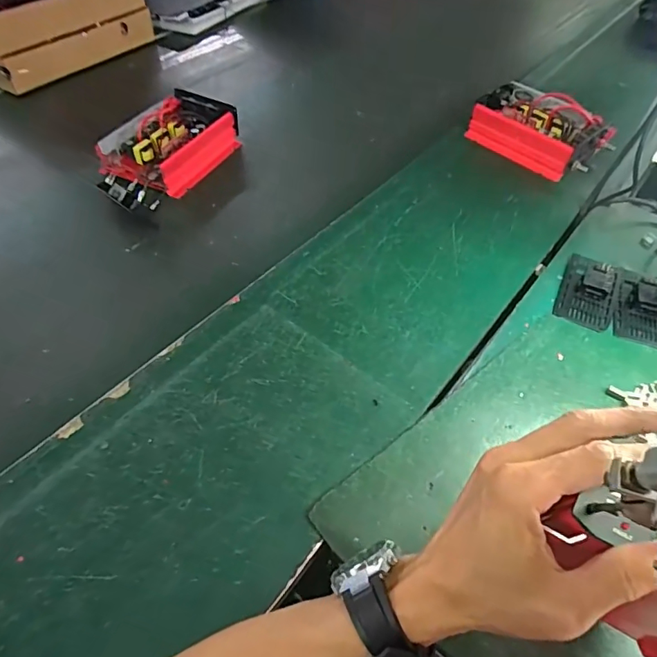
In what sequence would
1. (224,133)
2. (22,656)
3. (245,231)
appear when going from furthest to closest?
(224,133)
(245,231)
(22,656)

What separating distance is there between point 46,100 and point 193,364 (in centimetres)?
76.0

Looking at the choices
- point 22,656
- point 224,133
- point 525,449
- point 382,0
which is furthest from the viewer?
point 382,0

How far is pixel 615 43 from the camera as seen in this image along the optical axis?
123.1 centimetres

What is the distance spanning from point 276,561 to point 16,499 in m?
0.26

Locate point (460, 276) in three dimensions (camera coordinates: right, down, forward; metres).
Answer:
(0.186, -0.073, 0.661)

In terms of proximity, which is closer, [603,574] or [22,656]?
[603,574]

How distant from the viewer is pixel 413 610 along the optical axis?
0.26 meters

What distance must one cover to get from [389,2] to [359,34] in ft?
0.74

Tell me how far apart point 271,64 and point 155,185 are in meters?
0.60

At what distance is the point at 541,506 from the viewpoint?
0.24 metres

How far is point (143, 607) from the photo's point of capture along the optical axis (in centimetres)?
40.3

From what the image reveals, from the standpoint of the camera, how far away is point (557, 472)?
0.778 ft

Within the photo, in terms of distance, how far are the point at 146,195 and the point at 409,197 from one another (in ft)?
1.36

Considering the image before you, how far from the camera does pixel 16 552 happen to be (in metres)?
0.43

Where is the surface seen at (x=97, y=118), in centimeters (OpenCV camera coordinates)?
(-52.1, -47.3, 105.9)

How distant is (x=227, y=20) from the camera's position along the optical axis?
1.20 meters

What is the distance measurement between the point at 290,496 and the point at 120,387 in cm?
23.6

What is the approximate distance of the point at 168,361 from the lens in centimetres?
55.8

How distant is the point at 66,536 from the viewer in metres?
0.44

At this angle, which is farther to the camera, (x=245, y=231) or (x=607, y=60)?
(x=607, y=60)

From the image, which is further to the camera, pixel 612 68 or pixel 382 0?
pixel 382 0

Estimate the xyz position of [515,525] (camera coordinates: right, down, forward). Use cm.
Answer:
(9.5, 10.0, 23.9)
